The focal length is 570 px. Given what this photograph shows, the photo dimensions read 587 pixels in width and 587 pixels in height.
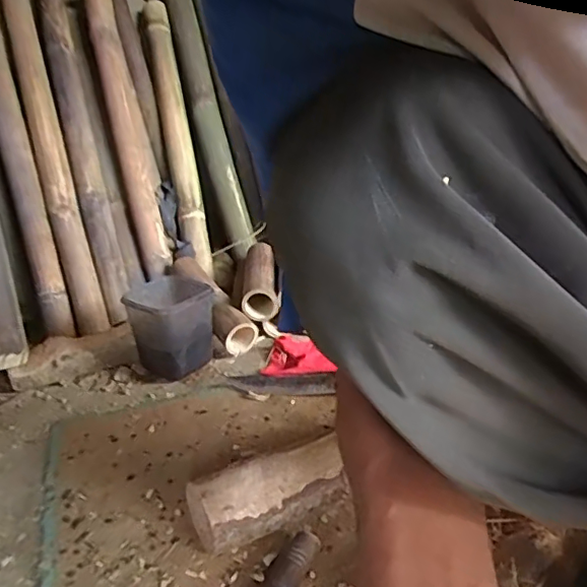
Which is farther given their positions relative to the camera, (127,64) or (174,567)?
(127,64)

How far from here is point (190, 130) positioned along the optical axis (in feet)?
3.902

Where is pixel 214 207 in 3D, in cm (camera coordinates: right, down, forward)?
(-16.4, -18.0, 118.7)

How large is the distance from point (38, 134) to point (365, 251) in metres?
1.016

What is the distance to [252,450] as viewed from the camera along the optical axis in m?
0.689

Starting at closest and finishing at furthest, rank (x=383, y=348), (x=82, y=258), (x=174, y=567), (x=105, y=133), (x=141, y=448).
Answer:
(x=383, y=348) → (x=174, y=567) → (x=141, y=448) → (x=82, y=258) → (x=105, y=133)

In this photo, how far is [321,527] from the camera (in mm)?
565

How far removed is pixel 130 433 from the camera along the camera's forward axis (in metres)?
0.720

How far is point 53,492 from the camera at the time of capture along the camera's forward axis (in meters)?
0.631

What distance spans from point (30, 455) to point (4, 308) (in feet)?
0.749

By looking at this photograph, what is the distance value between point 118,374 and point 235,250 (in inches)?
16.35

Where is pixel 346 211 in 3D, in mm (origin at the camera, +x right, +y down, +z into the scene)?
(17, -27, 184)

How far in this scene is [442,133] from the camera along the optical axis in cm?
17.2

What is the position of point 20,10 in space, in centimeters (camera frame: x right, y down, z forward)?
(-51.7, -53.7, 107.8)

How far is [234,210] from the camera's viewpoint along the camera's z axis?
1201 millimetres

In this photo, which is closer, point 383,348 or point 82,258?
point 383,348

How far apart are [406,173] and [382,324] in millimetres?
50

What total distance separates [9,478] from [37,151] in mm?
612

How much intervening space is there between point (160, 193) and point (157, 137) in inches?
5.01

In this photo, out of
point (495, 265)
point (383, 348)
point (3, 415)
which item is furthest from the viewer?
point (3, 415)

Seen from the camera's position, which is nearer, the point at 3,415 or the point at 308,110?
the point at 308,110

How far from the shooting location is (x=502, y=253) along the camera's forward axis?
0.171 metres

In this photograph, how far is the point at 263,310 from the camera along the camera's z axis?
0.910m
